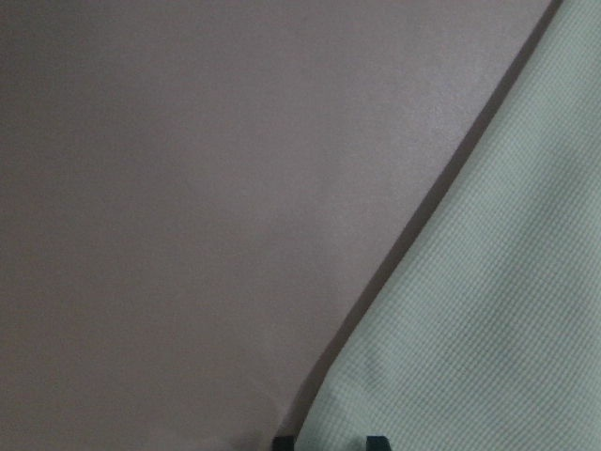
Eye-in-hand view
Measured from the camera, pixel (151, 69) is 0.146m away.
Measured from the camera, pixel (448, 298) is 0.175m away.
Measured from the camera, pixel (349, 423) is 0.156m away.
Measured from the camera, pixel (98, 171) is 0.141m away.
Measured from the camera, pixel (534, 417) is 0.171m away.
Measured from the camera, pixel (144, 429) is 0.145m away.
